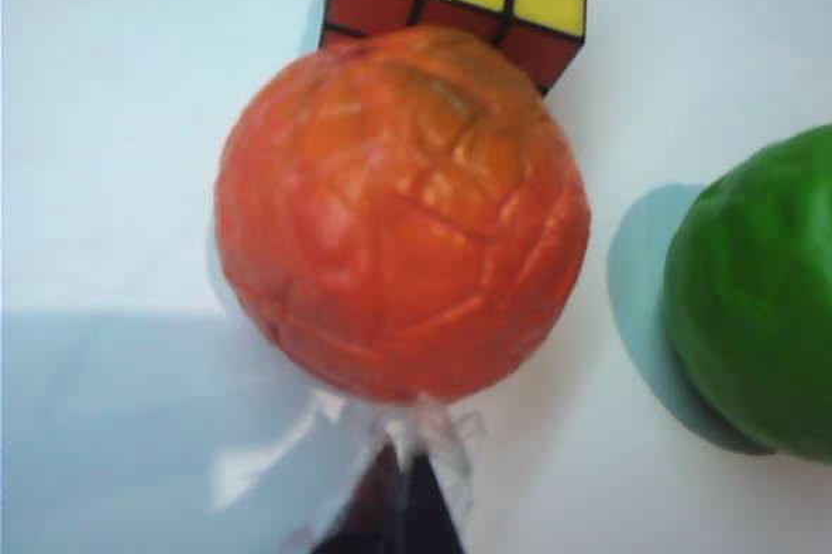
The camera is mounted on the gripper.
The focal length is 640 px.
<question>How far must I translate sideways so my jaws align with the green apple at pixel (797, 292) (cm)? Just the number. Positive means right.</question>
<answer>7.7</answer>
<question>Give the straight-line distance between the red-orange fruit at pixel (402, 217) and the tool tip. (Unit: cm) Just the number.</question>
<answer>3.8</answer>
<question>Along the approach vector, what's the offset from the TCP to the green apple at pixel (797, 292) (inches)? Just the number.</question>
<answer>1.7</answer>
